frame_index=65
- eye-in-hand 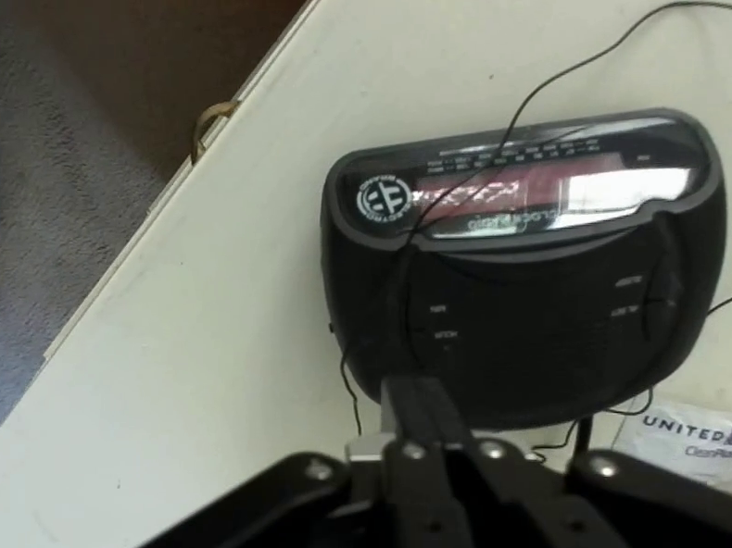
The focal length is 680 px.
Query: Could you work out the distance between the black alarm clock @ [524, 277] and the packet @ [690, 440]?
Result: 15.3 cm.
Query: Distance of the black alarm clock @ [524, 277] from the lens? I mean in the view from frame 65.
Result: 22.4 cm.
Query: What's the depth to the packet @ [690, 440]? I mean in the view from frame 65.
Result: 31.2 cm.
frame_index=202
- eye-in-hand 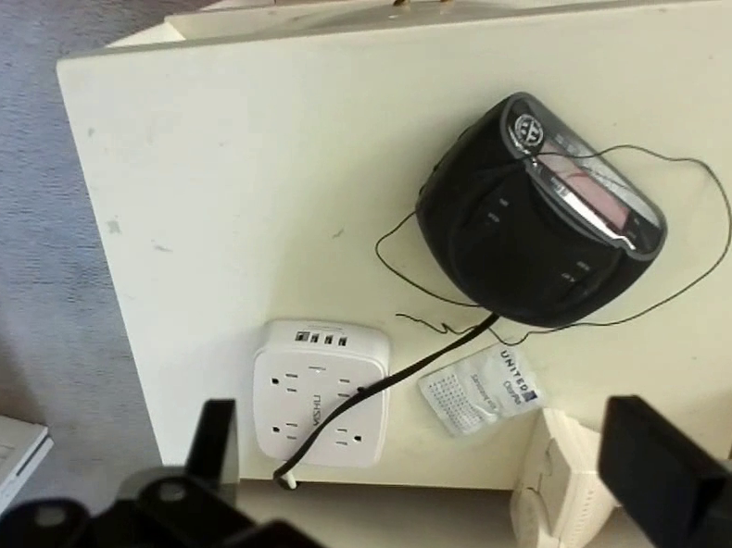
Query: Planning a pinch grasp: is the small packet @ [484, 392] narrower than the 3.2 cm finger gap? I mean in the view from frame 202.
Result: No.
